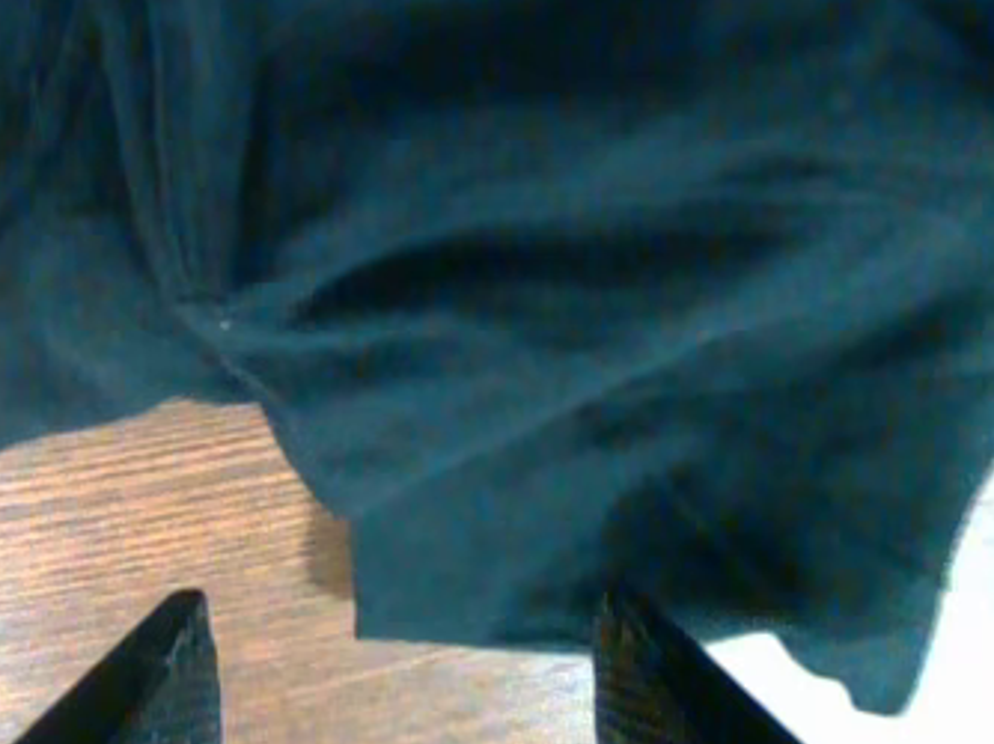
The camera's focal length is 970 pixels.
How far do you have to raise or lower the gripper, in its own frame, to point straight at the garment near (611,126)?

up 36 mm

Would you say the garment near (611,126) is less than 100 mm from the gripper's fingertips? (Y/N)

Y

